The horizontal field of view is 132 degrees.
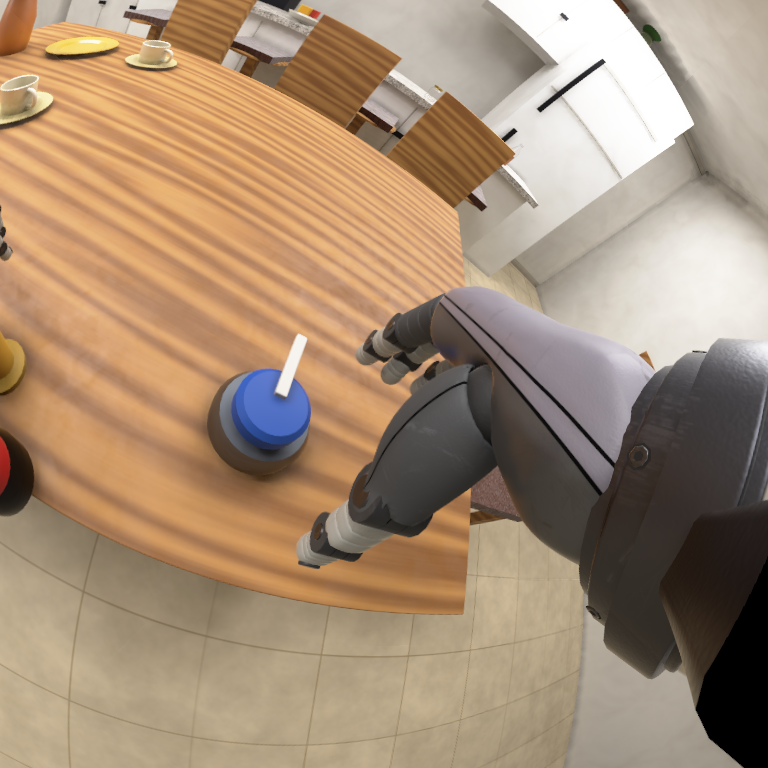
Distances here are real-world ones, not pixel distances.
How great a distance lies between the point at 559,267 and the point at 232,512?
4.679 m

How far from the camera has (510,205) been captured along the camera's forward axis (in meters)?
2.076

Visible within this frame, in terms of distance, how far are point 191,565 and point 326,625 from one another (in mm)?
978

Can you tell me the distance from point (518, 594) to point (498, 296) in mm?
2064

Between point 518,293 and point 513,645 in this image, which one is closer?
point 513,645

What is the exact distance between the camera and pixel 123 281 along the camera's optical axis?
0.298 meters

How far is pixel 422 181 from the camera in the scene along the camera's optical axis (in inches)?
56.66

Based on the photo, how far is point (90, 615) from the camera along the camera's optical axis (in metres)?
0.513

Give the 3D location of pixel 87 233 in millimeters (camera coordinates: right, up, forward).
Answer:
(-384, 195, 278)

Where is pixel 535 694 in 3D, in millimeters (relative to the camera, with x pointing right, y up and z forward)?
(950, -1947, 1281)

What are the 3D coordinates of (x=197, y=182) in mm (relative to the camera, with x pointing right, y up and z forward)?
(-310, 335, 423)

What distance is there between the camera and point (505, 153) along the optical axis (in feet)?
4.067

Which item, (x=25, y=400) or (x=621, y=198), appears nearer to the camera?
(x=25, y=400)

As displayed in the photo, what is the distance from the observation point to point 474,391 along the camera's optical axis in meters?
0.077

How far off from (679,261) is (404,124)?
3040 mm

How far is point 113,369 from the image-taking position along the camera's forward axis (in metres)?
0.263

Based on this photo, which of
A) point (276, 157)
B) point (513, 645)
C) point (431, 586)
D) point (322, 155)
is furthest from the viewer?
point (513, 645)

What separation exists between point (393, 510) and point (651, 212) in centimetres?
477.0

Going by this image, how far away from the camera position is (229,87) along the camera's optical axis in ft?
2.007

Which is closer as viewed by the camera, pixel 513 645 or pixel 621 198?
pixel 513 645

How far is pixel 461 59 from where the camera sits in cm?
205.8

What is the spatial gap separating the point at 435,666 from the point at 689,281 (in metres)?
3.749

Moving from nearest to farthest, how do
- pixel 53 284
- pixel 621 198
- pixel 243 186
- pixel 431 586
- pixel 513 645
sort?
pixel 53 284, pixel 431 586, pixel 243 186, pixel 513 645, pixel 621 198
